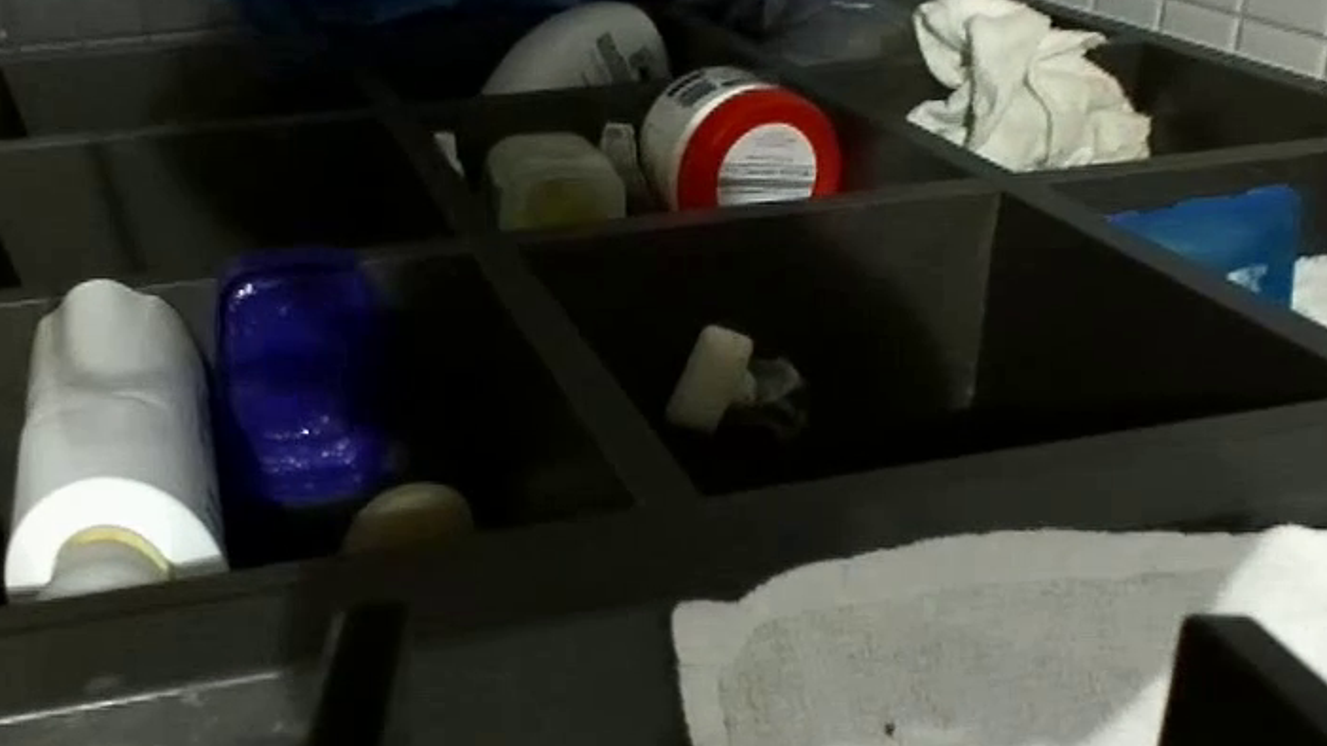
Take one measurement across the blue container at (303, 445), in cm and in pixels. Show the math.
Actual span ~ 10.8 cm
Edges: (297, 251), (304, 506)
Span in the image = sqrt((304 - 297)**2 + (506 - 251)**2) = 255 px
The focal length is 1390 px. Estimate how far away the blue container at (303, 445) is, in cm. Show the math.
Depth = focal length * actual span / span in the image = 1390 * 10.8 / 255 = 58.9 cm
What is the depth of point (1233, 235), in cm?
65.4
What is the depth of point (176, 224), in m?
0.825
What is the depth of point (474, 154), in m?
0.849
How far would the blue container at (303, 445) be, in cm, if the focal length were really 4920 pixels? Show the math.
Depth = focal length * actual span / span in the image = 4920 * 10.8 / 255 = 208.4 cm
